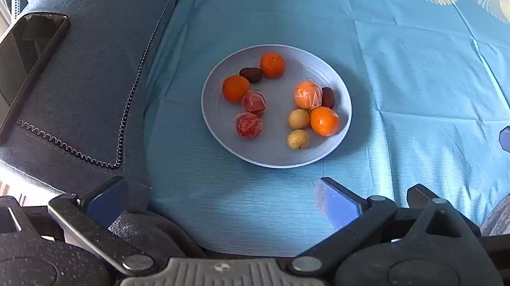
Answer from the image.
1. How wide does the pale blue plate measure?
0.200 m
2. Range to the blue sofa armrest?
0.335 m
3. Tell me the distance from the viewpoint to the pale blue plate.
0.368 m
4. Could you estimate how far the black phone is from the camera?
0.229 m
